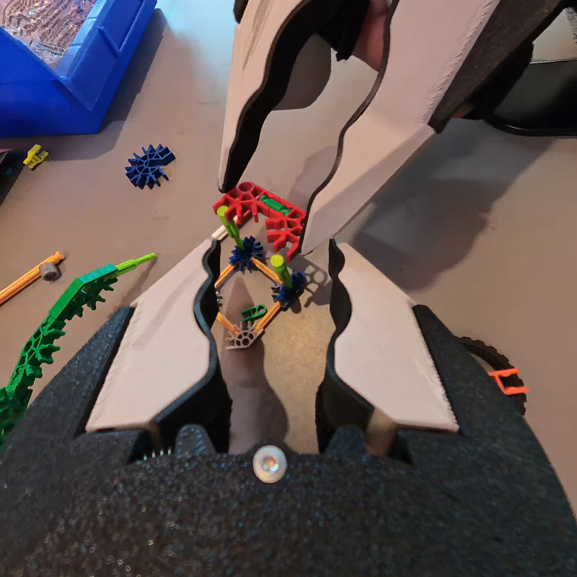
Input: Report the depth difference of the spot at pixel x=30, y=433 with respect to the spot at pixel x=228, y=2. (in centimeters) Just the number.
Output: -22.4
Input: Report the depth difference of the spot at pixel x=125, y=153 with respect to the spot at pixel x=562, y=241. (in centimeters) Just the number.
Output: 6.4
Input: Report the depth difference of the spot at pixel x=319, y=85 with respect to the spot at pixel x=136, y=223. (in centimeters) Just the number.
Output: -5.7
